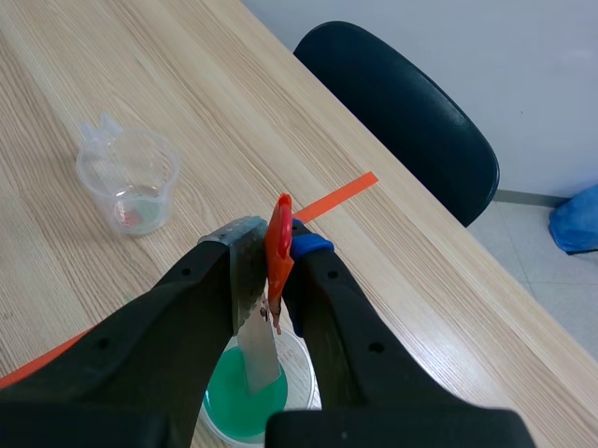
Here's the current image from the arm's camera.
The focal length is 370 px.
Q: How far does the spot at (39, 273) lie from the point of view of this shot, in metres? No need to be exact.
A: Around 0.36 m.
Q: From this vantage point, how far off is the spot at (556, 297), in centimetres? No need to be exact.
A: I'd estimate 149 cm.
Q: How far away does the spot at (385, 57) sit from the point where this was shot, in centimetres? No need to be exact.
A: Somewhere near 61 cm.
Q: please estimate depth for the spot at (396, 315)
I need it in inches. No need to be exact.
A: The depth is 18 in.
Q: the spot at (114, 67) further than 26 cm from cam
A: Yes.
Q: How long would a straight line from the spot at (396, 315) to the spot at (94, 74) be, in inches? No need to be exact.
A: Roughly 21 in in a straight line.
